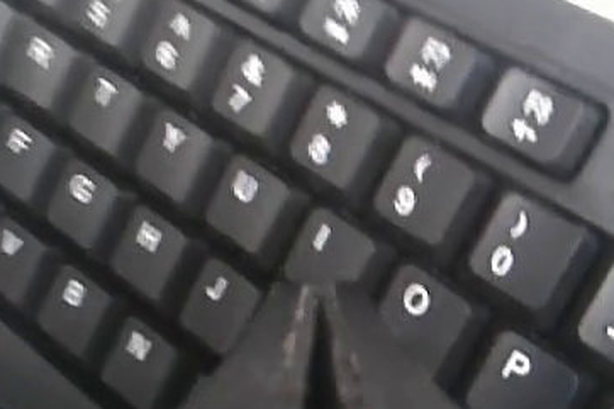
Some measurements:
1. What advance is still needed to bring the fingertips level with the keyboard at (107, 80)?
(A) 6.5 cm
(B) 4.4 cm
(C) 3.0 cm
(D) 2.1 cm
(A)
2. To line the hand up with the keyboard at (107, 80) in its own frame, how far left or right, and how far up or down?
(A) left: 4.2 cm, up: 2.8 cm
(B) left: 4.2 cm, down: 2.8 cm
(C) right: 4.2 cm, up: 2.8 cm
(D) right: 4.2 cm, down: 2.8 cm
(A)
